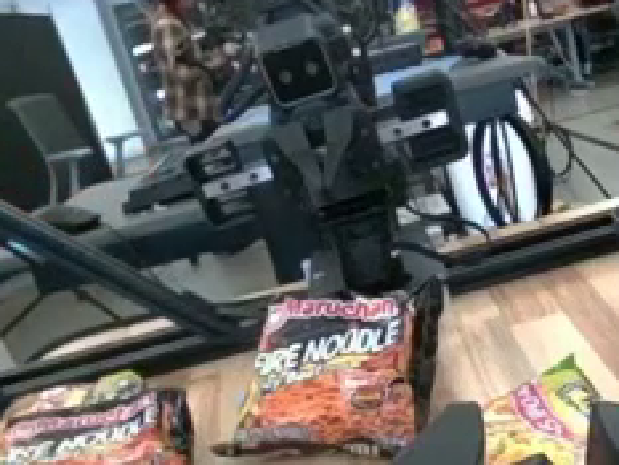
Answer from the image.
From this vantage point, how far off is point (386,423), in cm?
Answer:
51
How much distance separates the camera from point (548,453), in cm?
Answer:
37
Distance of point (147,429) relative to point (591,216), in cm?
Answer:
49
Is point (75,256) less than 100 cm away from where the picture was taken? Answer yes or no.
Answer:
Yes
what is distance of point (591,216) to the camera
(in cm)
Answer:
83
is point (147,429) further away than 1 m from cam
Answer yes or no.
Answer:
No
